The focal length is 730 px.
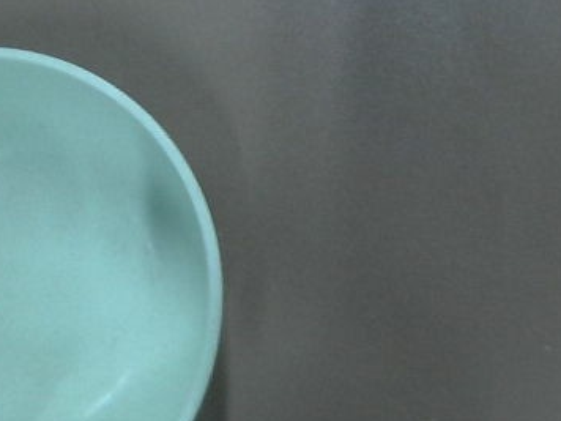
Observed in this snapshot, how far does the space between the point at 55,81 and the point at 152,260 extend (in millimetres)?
69

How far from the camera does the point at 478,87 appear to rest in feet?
0.796

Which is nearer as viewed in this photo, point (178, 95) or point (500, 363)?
point (500, 363)

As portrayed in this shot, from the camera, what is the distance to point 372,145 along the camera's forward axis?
0.247m

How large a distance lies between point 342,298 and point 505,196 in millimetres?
65

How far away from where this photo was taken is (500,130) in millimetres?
241

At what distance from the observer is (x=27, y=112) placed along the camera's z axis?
0.761 ft

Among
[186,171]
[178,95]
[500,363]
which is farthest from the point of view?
[178,95]

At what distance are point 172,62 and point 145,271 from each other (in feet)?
0.239

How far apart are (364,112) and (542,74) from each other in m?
0.063

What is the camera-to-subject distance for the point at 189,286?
0.229m

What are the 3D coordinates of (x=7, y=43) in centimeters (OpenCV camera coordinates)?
(-9.6, -6.0, 26.7)

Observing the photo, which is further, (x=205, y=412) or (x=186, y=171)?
(x=205, y=412)

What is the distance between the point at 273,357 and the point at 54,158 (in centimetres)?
9.8

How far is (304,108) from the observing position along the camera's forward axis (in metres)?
0.251

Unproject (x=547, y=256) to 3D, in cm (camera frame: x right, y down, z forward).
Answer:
(8.9, 1.5, 23.6)

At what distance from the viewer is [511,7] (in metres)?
0.243

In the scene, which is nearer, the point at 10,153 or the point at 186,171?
the point at 186,171

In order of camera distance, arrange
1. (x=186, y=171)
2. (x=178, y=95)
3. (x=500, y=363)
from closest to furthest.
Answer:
(x=186, y=171), (x=500, y=363), (x=178, y=95)

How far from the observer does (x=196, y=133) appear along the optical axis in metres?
0.255

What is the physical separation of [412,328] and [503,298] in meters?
0.032

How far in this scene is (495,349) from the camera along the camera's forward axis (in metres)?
0.237

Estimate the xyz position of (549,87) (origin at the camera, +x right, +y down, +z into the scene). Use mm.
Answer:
(92, -42, 239)
